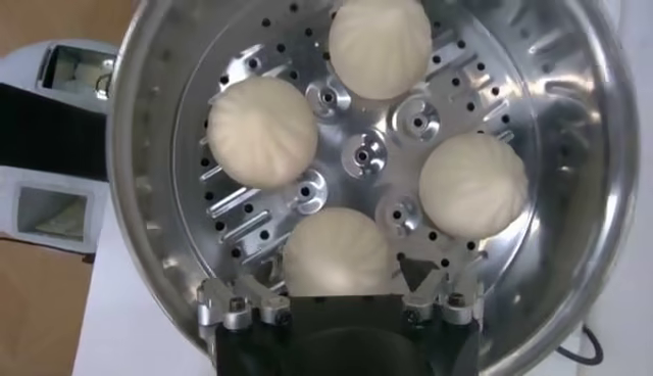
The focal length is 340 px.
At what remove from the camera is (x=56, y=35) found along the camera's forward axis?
1.090 meters

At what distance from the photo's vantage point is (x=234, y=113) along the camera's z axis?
211 mm

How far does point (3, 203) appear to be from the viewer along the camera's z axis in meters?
0.856

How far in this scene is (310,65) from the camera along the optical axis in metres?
0.258

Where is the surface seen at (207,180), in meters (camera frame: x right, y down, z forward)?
(-0.090, -0.010, 0.249)

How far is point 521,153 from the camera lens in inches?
10.06

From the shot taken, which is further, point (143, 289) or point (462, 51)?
point (143, 289)

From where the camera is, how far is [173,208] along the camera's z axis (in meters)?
0.233

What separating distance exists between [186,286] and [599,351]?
1.488 feet

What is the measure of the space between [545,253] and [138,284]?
0.406m

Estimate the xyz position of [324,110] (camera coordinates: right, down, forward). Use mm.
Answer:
(-3, -63, 256)

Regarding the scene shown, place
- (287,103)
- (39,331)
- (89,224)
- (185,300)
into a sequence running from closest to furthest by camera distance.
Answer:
(185,300), (287,103), (89,224), (39,331)

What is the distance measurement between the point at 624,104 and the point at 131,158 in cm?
28.6

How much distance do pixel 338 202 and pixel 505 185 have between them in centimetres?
11.5

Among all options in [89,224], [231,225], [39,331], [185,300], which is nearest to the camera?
[185,300]

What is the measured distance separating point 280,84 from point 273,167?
0.056 metres

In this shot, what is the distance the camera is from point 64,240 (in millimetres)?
881

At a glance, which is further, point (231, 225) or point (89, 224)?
point (89, 224)

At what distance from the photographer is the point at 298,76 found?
0.257 m

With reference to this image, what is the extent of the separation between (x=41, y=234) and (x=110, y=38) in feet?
2.163

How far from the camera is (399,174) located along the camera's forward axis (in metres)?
0.256

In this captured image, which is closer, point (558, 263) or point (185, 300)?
point (185, 300)

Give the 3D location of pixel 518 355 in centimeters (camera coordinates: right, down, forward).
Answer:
(10.9, 9.2, 19.1)
